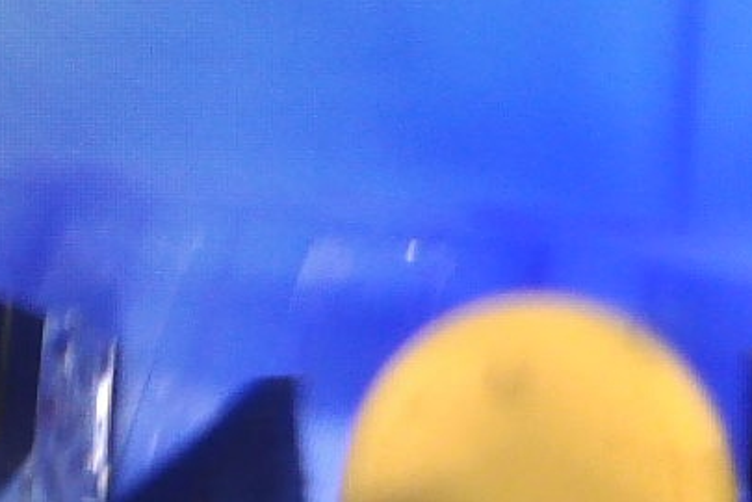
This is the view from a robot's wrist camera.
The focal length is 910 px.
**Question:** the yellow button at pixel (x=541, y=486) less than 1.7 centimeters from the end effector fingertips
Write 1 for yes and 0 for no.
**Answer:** 0

